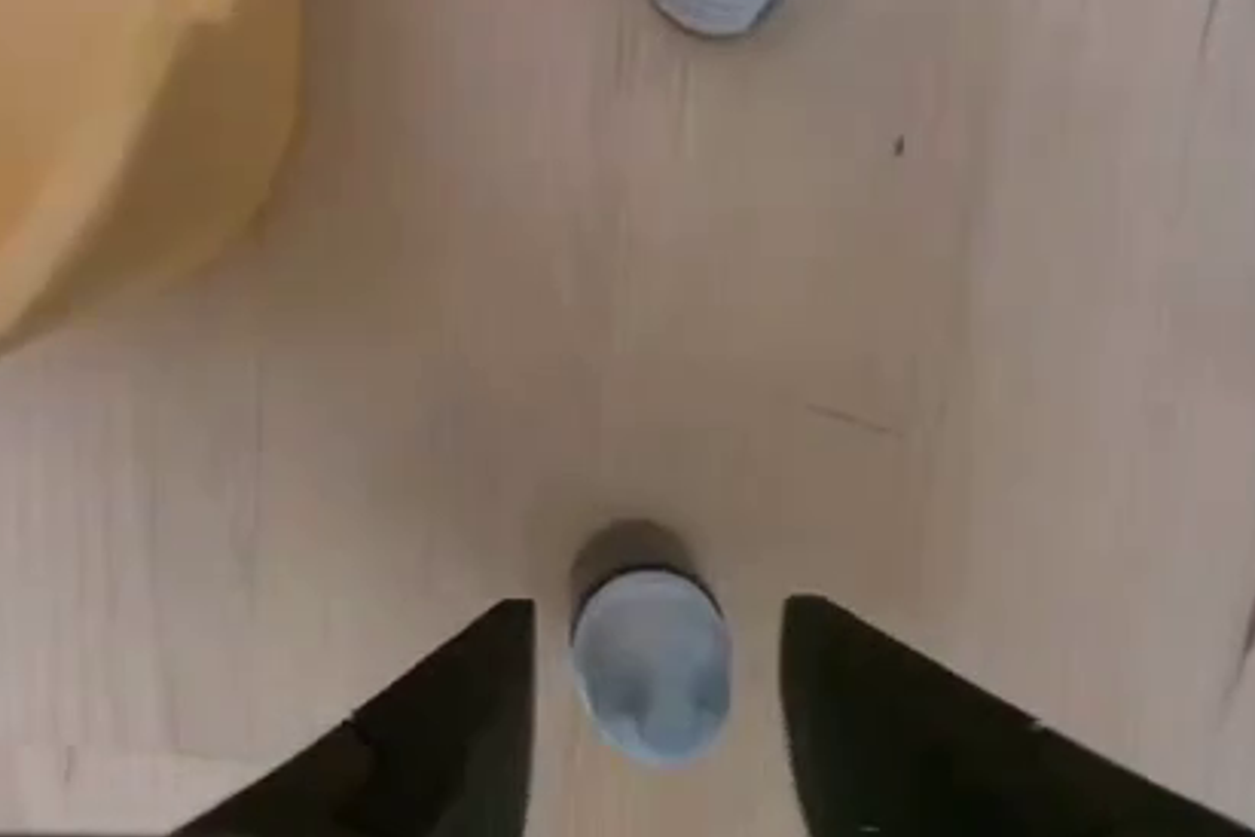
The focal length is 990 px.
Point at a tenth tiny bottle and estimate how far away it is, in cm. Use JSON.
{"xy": [648, 676], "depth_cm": 10.3}
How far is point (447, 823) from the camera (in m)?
0.07
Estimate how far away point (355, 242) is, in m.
0.13
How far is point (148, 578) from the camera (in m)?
0.14
